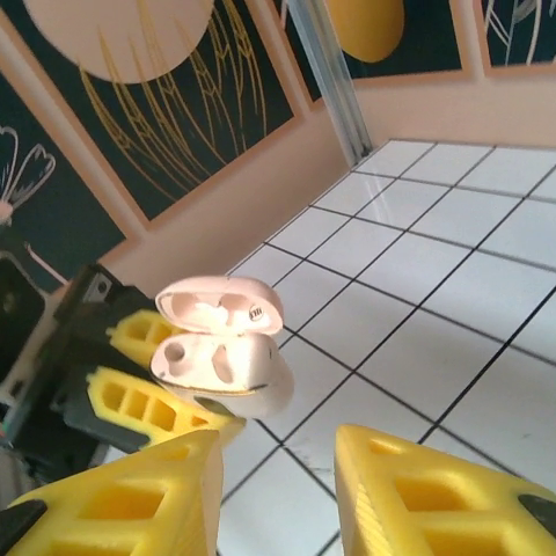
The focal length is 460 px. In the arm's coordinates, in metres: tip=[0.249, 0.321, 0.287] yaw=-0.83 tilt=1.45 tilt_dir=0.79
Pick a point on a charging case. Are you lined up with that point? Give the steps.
Charging case: at (226, 365)
Spot straight below the gripper: below the image
Error right in the image ≈ -0.029 m
Error up in the image ≈ 0.060 m
Image right, in the arm's axes = (cos(yaw), sin(yaw)) = (cos(-0.83), sin(-0.83)) = (0.675, -0.738)
Image up, in the arm's axes = (-sin(yaw), cos(yaw)) = (0.738, 0.675)
Move = error right · image right + error up · image up = -0.029 · (0.675, -0.738) + 0.060 · (0.738, 0.675) = (0.025, 0.062) m
Target = tip + move = (0.249, 0.321) + (0.025, 0.062) = (0.274, 0.383) m
Distance to move = √(0.025² + 0.062²) = 0.067 m
Lined up (within 0.02 m)? 0.067 ≥ 0.02, so no
